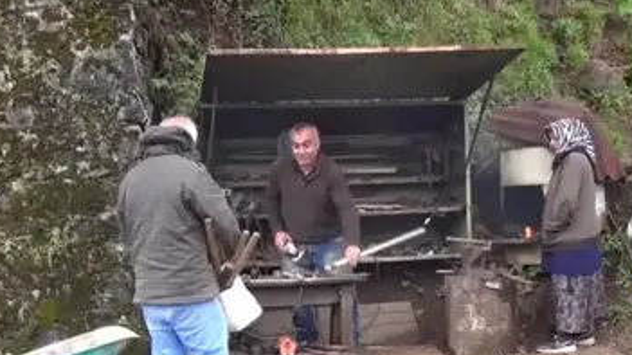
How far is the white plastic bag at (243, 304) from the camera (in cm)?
677.0
